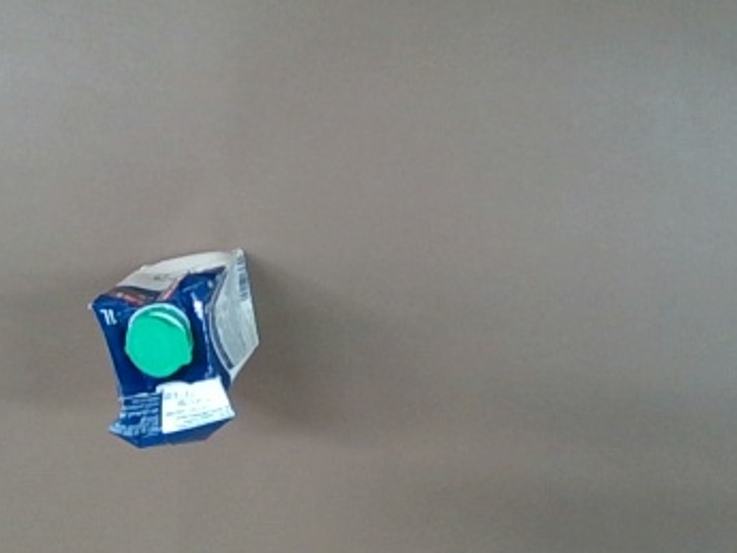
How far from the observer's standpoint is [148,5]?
0.551 metres

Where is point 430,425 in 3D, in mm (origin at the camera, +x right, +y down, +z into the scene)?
(43, 107, 599)

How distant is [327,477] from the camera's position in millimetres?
598

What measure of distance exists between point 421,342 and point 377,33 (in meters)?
0.216

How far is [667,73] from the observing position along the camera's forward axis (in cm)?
58.3

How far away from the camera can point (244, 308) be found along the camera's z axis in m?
0.545

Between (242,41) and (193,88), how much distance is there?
0.046 m

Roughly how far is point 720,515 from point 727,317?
0.474ft

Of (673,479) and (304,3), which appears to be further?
(673,479)

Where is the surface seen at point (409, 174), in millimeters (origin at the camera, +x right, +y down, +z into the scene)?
(27, -71, 578)

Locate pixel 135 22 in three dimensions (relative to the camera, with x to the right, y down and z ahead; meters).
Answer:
(-0.159, -0.174, 0.551)

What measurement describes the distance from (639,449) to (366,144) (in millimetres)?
291

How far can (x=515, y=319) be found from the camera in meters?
0.595

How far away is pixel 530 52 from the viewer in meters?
0.575

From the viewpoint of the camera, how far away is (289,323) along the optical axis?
583 mm

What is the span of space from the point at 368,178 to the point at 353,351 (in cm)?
12.2

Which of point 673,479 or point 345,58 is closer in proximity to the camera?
point 345,58

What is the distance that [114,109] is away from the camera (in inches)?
21.92

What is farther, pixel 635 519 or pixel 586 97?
pixel 635 519

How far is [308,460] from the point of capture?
0.596 meters

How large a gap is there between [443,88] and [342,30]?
0.258 ft
